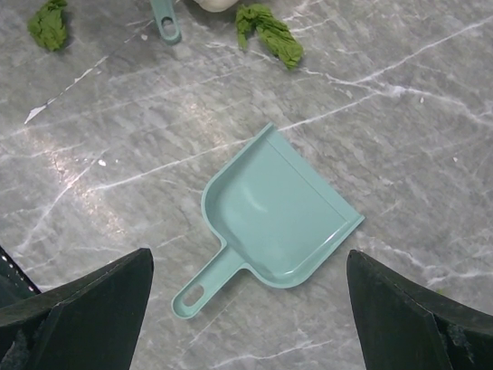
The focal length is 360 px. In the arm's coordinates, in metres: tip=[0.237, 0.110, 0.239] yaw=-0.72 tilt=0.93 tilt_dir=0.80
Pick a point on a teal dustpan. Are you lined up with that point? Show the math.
Teal dustpan: at (279, 221)
Spot straight below the gripper: (244, 244)
Gap right in the image: about 0.036 m
Gap up in the image: about 0.025 m
Image right, in the arm's axes = (cos(yaw), sin(yaw)) = (cos(-0.72), sin(-0.72)) = (0.752, -0.659)
Image up, in the arm's axes = (-sin(yaw), cos(yaw)) = (0.659, 0.752)
Move = gap right * image right + gap up * image up = 0.036 * (0.752, -0.659) + 0.025 * (0.659, 0.752) = (0.044, -0.005) m
Goal = tip + move = (0.237, 0.110) + (0.044, -0.005) = (0.281, 0.105) m
Length of the move = sqrt(0.044^2 + (-0.005)^2) = 0.044 m
Lined up (within 0.02 m)? 0.044 >= 0.02, so no
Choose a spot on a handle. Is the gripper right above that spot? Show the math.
Handle: at (227, 262)
Spot straight below the gripper: (244, 244)
Gap right in the image: about -0.017 m
Gap up in the image: about -0.017 m
Image right, in the arm's axes = (cos(yaw), sin(yaw)) = (cos(-0.72), sin(-0.72)) = (0.752, -0.659)
Image up, in the arm's axes = (-sin(yaw), cos(yaw)) = (0.659, 0.752)
Move = gap right * image right + gap up * image up = -0.017 * (0.752, -0.659) + (-0.017) * (0.659, 0.752) = (-0.024, -0.002) m
Goal = tip + move = (0.237, 0.110) + (-0.024, -0.002) = (0.213, 0.108) m
Length of the move = sqrt((-0.024)^2 + (-0.002)^2) = 0.024 m
Lined up (within 0.02 m)? 0.024 >= 0.02, so no
